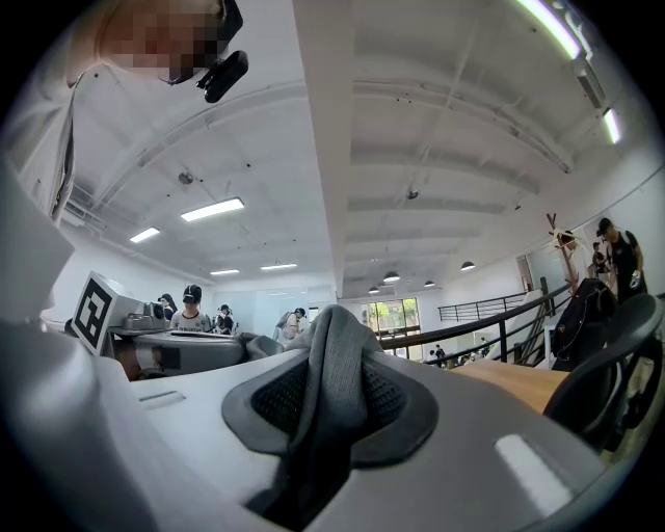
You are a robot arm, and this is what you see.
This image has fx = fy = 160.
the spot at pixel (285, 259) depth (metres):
6.2
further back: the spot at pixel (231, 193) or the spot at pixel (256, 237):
spot at pixel (256, 237)
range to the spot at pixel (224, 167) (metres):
2.1
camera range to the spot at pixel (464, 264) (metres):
4.6
